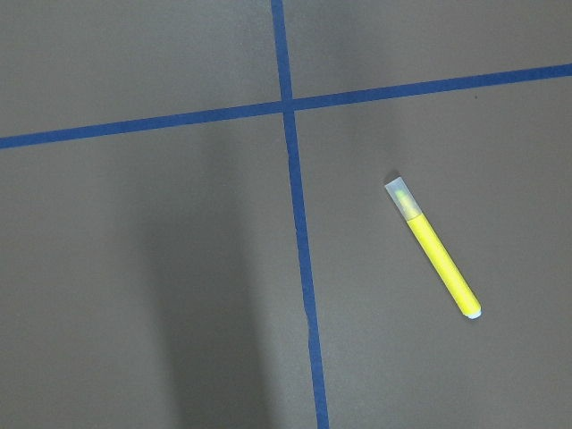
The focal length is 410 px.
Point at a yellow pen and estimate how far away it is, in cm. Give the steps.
Location: (433, 258)
Endpoints: (391, 180), (476, 317)
Apparent span = √((476 - 391)² + (317 - 180)²) = 161 px
Real span ≈ 13.5 cm
Distance = focal length × real span / apparent span = 410 × 13.5 / 161 = 34.4 cm
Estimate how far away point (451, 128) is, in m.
0.353
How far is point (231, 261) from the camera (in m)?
0.366
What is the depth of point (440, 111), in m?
0.353
